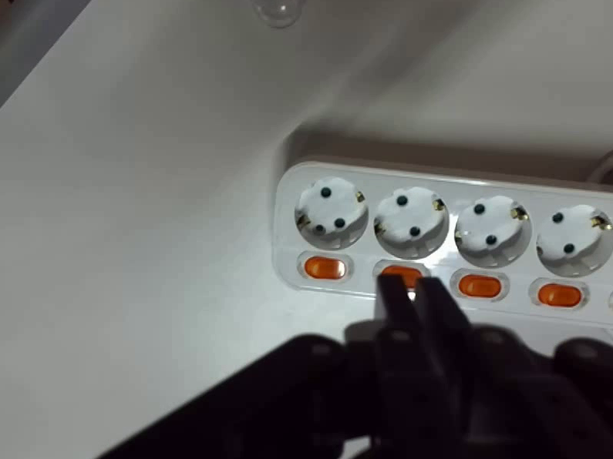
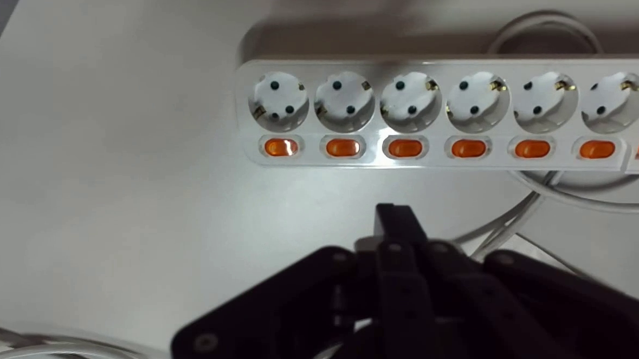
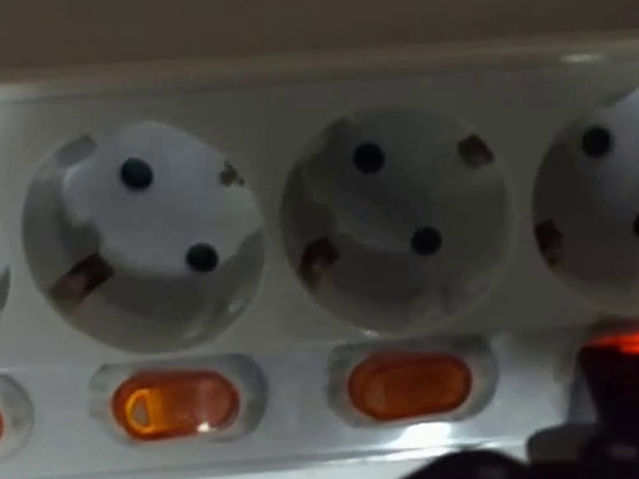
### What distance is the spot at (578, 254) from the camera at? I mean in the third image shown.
About 17.1 cm from the camera.

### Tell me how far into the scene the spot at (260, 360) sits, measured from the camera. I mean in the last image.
It's 16.9 cm away.

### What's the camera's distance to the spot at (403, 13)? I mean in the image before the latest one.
I'd estimate 27.5 cm.

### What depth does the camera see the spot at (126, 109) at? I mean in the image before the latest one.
Its depth is about 30.0 cm.

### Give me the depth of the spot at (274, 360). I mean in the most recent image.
It's 16.9 cm away.

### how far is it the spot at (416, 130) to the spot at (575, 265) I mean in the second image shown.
My estimate is 21.9 cm.

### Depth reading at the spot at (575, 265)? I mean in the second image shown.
Depth: 35.4 cm.

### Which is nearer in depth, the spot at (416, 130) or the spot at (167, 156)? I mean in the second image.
Looks like the spot at (416, 130).

